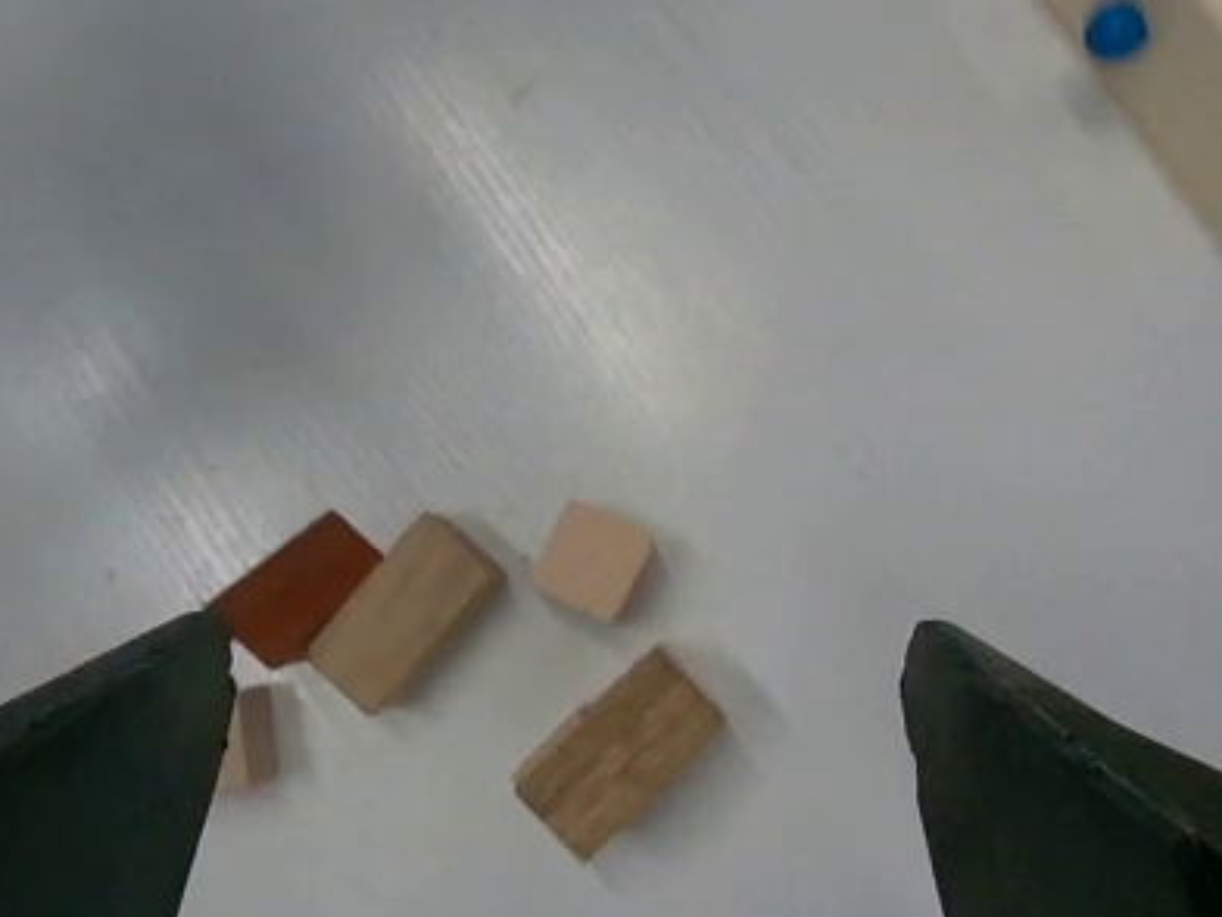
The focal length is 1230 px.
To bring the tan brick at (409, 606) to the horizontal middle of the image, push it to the right.
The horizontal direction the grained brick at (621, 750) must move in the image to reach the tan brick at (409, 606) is left.
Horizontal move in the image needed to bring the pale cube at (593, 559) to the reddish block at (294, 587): left.
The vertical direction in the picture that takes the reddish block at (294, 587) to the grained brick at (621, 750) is down.
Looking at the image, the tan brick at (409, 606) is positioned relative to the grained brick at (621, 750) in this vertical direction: up.
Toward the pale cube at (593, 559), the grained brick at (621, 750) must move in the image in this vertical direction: up.
